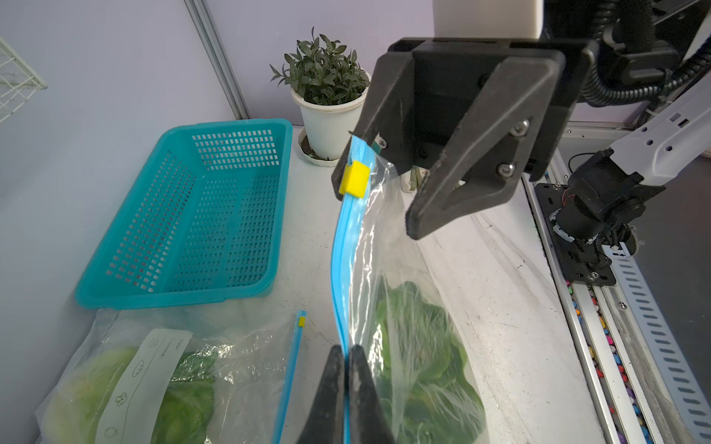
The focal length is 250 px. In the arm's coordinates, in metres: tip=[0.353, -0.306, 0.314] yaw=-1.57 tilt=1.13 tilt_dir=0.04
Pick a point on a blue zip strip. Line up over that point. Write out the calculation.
Blue zip strip: pixel (302, 313)
Where the gripper would land: (351, 360)
Error right in the picture ≈ -0.097 m
Error up in the picture ≈ 0.111 m
Picture right, in the arm's axes = (cos(yaw), sin(yaw)) = (cos(-1.57), sin(-1.57)) = (0.001, -1.000)
Picture up, in the arm's axes = (-sin(yaw), cos(yaw)) = (1.000, 0.001)
Move = error right × picture right + error up × picture up = -0.097 × (0.001, -1.000) + 0.111 × (1.000, 0.001) = (0.111, 0.097) m
New position = tip + move = (0.353, -0.306) + (0.111, 0.097) = (0.464, -0.209) m
Distance to move = √(0.111² + 0.097²) = 0.147 m
Lined up before the move (within 0.02 m)? 0.147 ≥ 0.02, so no
